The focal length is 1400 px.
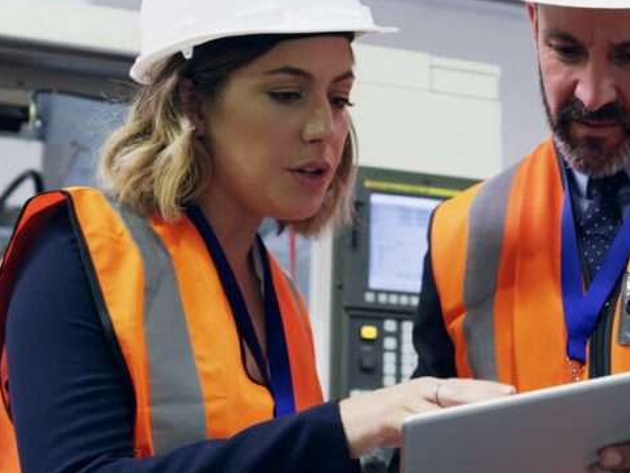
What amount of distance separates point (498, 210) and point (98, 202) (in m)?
0.41

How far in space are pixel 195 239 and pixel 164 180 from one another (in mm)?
68

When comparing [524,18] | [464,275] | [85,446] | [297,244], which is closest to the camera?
[85,446]

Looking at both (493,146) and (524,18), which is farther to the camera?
(524,18)

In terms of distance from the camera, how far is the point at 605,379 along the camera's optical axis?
0.97 metres

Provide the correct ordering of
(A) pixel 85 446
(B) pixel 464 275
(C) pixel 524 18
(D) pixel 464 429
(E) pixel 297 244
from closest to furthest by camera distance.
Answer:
(D) pixel 464 429 < (A) pixel 85 446 < (B) pixel 464 275 < (E) pixel 297 244 < (C) pixel 524 18

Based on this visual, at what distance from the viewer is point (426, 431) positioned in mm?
1019

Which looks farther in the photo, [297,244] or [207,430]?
[297,244]

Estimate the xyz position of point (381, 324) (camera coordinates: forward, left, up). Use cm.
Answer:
(215, -10, -13)

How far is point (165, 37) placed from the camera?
1.47 meters

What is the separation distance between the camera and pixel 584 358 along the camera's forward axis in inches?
51.3

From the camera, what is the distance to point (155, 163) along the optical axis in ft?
4.67

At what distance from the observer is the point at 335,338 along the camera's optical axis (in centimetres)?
213

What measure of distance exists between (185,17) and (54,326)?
368 millimetres

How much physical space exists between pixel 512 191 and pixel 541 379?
23 cm

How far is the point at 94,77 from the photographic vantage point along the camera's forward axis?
7.38 feet

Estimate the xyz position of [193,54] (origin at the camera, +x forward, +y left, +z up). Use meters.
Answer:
(1.46, 0.12, 0.19)

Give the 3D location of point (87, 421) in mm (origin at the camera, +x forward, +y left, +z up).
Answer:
(1233, 197, -160)

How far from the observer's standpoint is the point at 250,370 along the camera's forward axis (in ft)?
4.60

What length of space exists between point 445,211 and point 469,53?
2.58 metres

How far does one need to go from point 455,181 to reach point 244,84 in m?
0.92

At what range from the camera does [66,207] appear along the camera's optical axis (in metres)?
1.36

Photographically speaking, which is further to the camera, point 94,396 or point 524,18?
point 524,18
